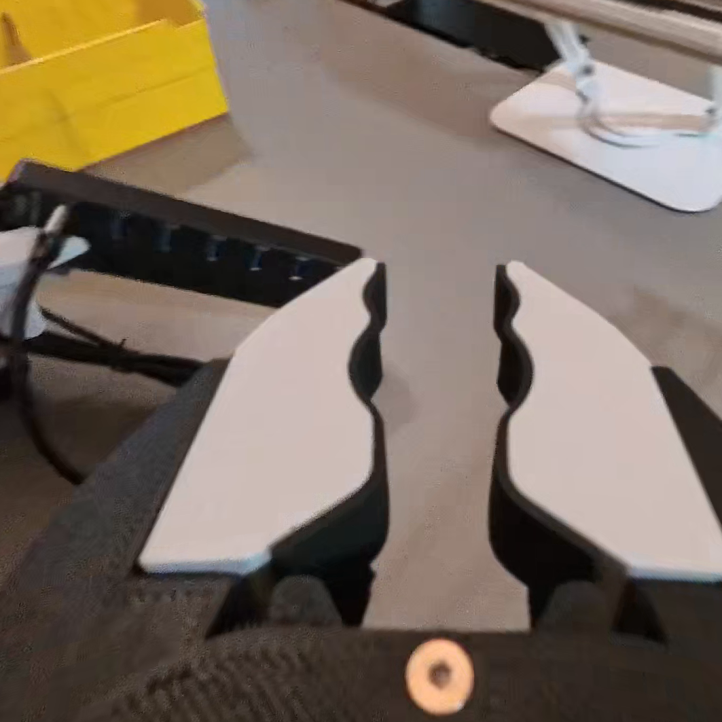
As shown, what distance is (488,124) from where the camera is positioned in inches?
19.54

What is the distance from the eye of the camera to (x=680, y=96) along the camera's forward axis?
47.2 centimetres

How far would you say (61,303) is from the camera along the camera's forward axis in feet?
1.422

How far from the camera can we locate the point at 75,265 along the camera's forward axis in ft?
0.982

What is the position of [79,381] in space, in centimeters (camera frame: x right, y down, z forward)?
(-17.7, 0.9, 39.0)

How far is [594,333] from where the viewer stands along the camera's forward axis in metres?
0.098

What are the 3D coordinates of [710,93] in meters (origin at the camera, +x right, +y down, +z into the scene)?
(0.351, -0.269, 0.475)

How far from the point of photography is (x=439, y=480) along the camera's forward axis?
31.0cm

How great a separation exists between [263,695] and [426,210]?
418mm

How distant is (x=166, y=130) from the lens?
53.7 centimetres

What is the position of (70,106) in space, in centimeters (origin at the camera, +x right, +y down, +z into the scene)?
(-23.9, -21.7, 47.9)

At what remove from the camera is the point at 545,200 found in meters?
0.426

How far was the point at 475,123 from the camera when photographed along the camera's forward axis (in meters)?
0.501

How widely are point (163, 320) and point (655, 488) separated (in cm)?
38.5
